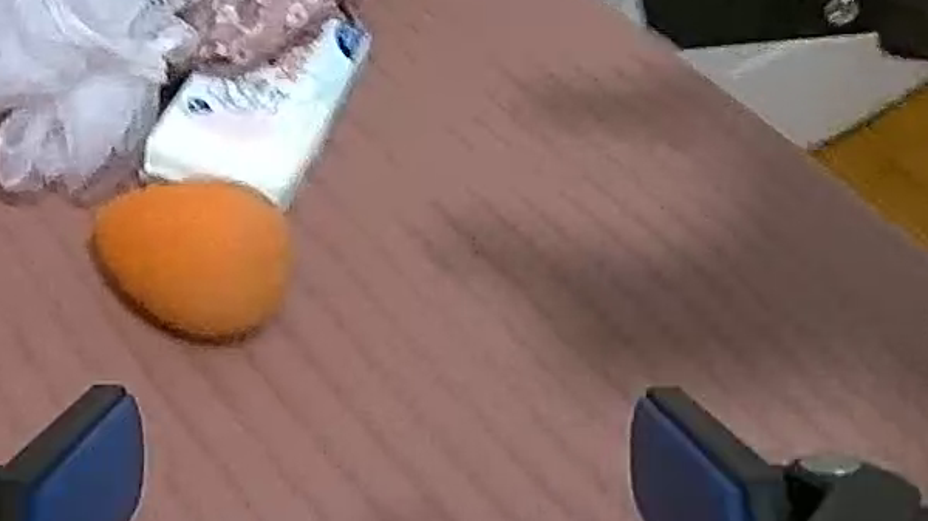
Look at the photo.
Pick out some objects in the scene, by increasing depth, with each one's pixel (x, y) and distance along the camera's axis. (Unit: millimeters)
1. orange toy: [200, 260], 272 mm
2. white wet wipes pack: [262, 129], 320 mm

